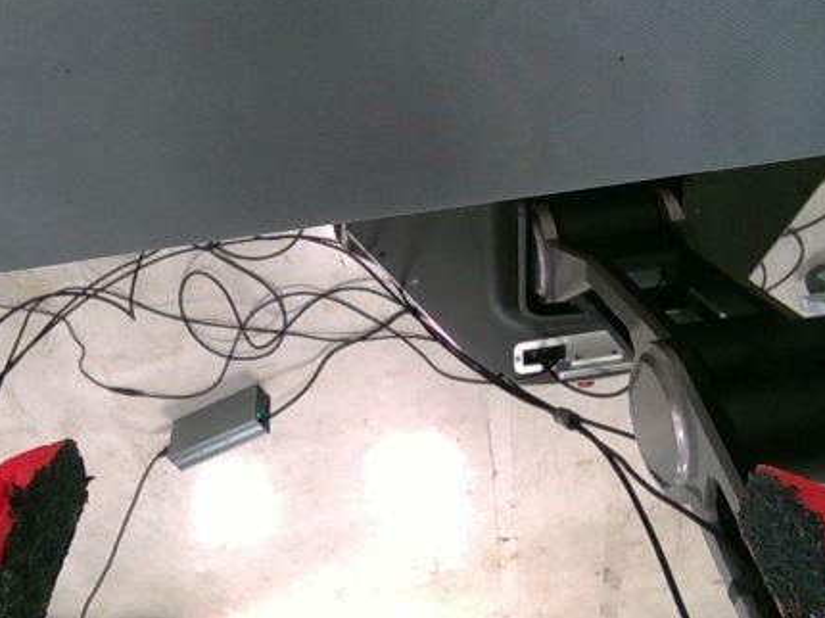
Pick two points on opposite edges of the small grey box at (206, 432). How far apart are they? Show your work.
Actual span ≈ 21.5 cm
Endpoints: (167, 449), (269, 405)
Span in pixels = sqrt((269 - 167)^2 + (449 - 405)^2) = 111 px
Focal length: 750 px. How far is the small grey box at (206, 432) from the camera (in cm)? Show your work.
Depth = focal length * actual span / span in pixels = 750 * 21.5 / 111 = 145.3 cm
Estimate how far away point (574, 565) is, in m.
1.850
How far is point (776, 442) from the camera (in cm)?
49.0
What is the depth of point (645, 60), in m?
0.214
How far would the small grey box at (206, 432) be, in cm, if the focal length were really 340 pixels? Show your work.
Depth = focal length * actual span / span in pixels = 340 * 21.5 / 111 = 65.9 cm
